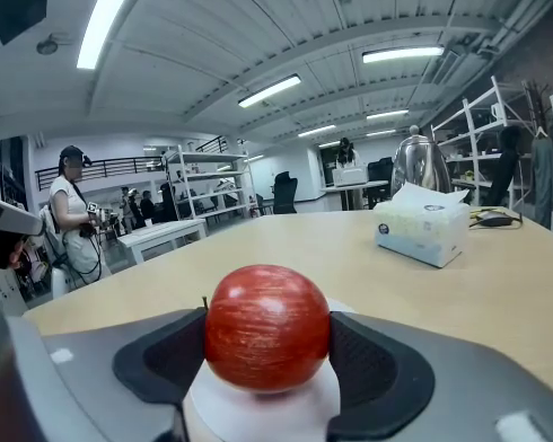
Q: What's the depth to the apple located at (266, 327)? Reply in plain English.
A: The camera is 0.06 m from the apple located at (266, 327).
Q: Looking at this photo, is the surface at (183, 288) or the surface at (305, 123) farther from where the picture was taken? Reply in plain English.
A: The surface at (305, 123) is the more distant one.
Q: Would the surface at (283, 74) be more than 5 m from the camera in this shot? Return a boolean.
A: false
